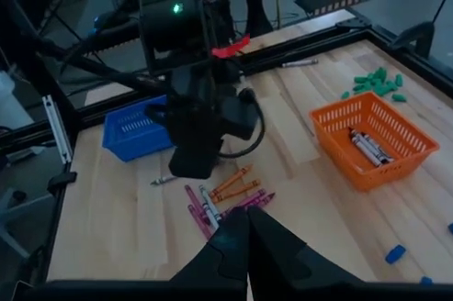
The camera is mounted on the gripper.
The span of the orange basket @ x=363, y=113 from edge to edge is 152 millimeters.
Of the two, the magenta crayon @ x=196, y=202 and the blue basket @ x=134, y=137, the farther is the blue basket.
Looking through the camera, the orange basket @ x=363, y=113 is about 505 millimeters away.
